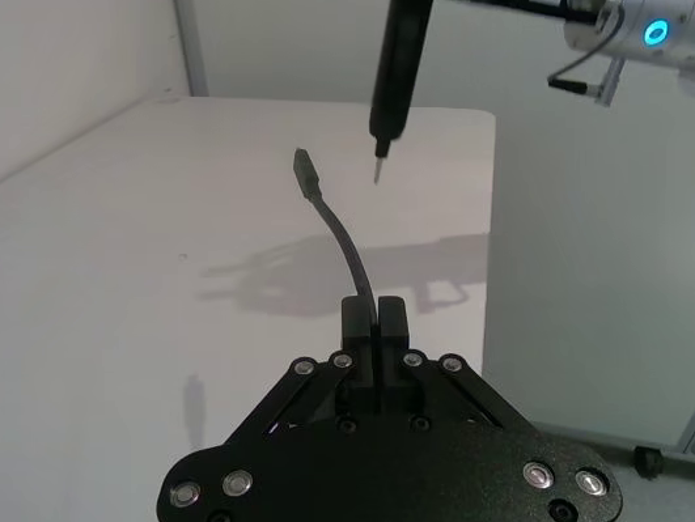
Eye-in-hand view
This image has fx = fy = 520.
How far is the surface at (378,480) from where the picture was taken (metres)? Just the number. 0.104
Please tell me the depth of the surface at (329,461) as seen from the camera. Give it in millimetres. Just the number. 108
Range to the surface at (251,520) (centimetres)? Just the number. 9.6
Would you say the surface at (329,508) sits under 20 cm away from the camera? Yes
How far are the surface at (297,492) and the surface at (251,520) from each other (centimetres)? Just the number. 1.0
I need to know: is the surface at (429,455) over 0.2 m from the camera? No
